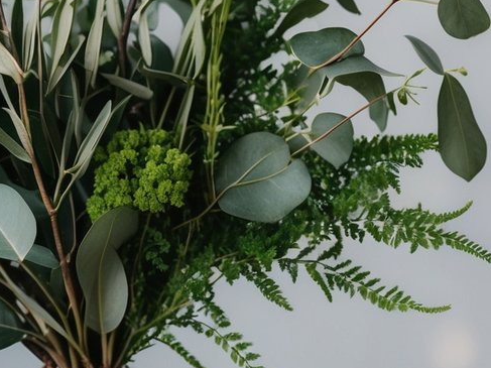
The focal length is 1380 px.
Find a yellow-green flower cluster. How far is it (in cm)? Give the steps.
Location: (139, 172)
Edges: (94, 188), (190, 157)
Size in the image = √((190 − 94)² + (188 − 157)²) = 101 px
Actual size ≈ 5.0 cm
Depth = focal length × actual size / size in the image = 1380 × 5.0 / 101 = 68.3 cm
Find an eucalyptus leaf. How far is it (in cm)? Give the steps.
Location: (460, 131)
Edges: (447, 73), (469, 178)
Size in the image = √((469 − 447)² + (178 − 73)²) = 107 px
Actual size ≈ 5.3 cm
Depth = focal length × actual size / size in the image = 1380 × 5.3 / 107 = 68.4 cm
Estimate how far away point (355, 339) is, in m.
1.084
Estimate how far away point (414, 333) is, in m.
1.086
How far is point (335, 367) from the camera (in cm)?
108.5
